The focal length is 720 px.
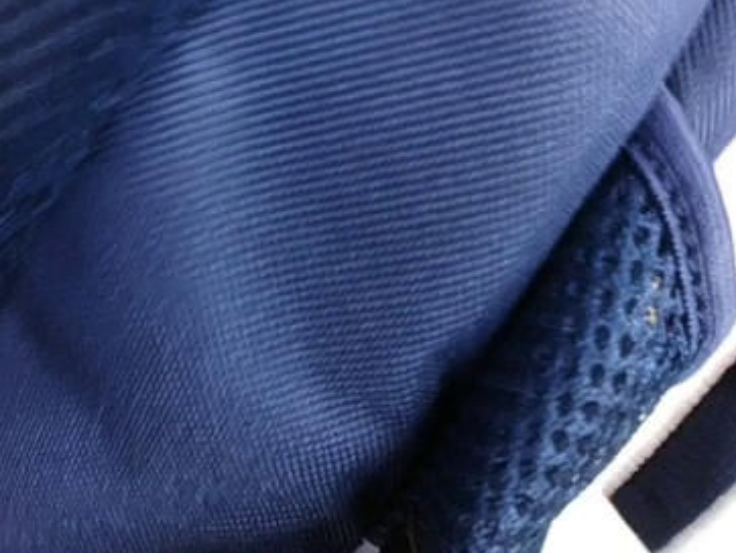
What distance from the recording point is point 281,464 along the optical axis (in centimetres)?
8.6

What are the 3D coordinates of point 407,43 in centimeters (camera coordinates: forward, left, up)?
(7.1, -0.4, 2.4)

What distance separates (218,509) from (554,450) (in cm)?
4.2

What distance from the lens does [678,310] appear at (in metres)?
0.079

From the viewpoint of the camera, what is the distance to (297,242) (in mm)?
79

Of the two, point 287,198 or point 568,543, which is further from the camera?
point 568,543

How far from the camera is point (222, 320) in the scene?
82mm

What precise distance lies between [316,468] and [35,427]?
0.121 ft

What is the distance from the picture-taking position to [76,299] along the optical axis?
83 millimetres

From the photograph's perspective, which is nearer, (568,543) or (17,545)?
(17,545)

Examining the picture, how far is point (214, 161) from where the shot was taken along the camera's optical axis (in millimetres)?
76

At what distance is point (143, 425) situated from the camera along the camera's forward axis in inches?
3.38

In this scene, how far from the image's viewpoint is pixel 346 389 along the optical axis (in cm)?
8.5

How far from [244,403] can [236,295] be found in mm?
13

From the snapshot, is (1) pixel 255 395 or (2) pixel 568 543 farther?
(2) pixel 568 543

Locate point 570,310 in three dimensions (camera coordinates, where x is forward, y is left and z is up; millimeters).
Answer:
(81, -23, -4)

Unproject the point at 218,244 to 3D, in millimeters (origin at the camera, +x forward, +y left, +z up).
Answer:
(79, 17, 3)

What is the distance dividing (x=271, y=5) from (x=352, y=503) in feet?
0.201

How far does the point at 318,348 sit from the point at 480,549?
0.030m

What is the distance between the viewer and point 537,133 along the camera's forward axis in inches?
2.89
